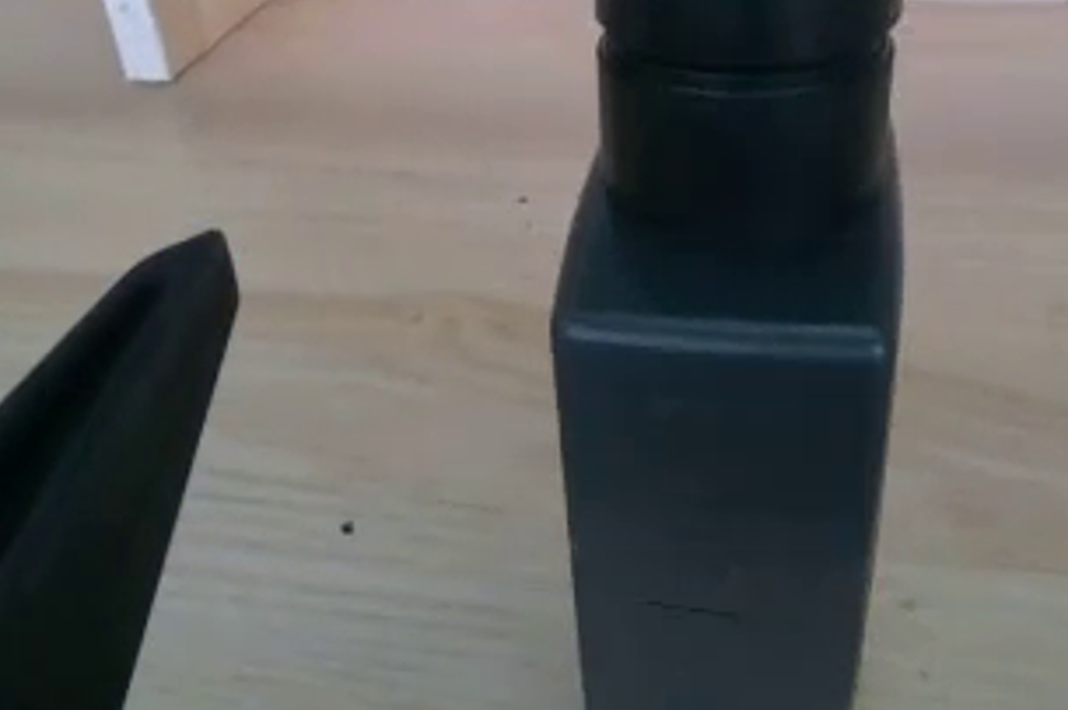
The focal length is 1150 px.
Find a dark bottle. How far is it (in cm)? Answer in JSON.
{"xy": [726, 313], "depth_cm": 10.2}
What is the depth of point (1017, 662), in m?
0.185
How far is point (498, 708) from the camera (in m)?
0.184
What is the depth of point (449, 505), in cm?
22.0
